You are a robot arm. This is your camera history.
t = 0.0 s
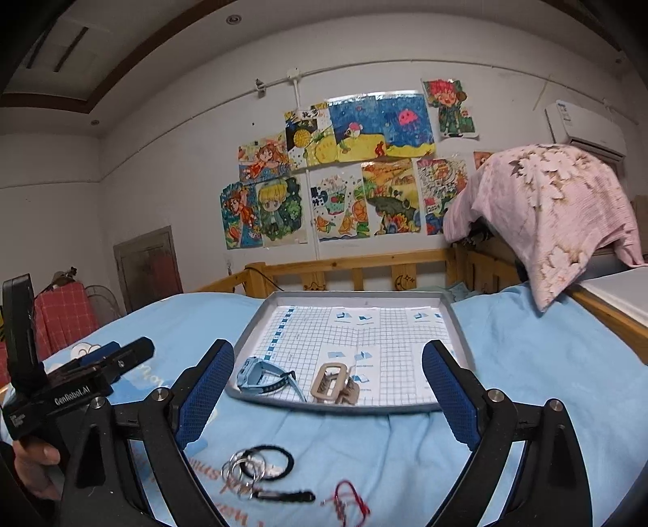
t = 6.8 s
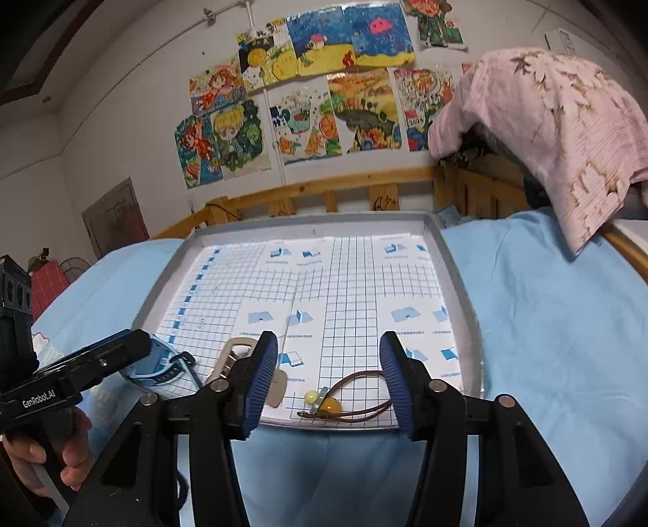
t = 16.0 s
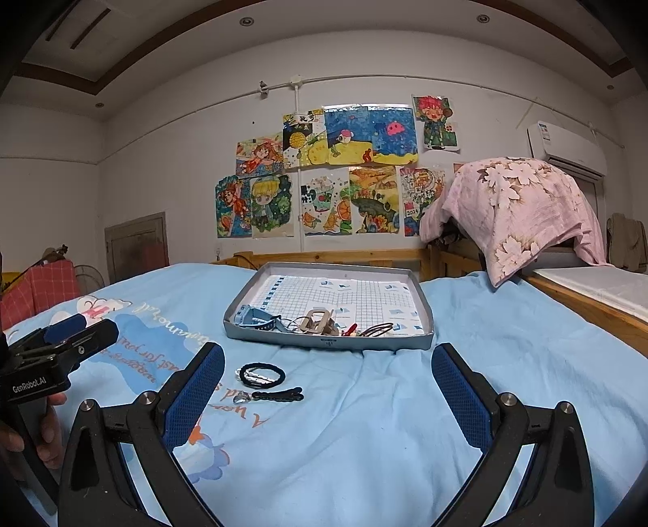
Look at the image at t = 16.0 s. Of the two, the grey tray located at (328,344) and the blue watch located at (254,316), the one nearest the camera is the grey tray.
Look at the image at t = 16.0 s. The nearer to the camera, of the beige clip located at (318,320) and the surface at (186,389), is the surface at (186,389).
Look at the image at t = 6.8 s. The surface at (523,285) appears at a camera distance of 199 mm.
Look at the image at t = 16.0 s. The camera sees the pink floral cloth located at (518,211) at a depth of 455 mm.
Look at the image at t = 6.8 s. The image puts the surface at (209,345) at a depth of 231 mm.
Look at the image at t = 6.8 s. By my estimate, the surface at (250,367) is 87 mm from the camera.
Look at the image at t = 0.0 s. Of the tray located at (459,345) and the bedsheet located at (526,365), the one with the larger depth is the tray.
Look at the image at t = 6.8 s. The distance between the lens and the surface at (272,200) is 1060 mm.
